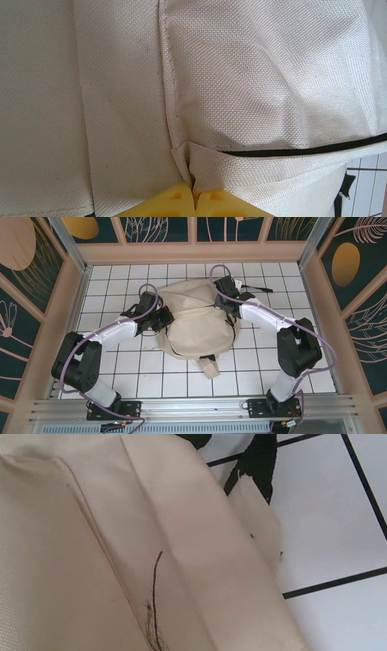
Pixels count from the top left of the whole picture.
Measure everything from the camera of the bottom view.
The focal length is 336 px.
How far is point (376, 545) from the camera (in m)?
0.202
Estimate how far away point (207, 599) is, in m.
0.204
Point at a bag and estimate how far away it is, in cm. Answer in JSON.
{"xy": [27, 570], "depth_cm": 17.4}
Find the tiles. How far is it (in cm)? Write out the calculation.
Pixel: (357, 511)
Endpoints: (303, 441), (339, 577)
Apparent size = √((339 − 303)² + (577 − 441)²) = 141 px
True size ≈ 9.4 cm
Depth = focal length × true size ÷ apparent size = 336 × 9.4 ÷ 141 = 22.4 cm
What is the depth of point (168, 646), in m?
0.196
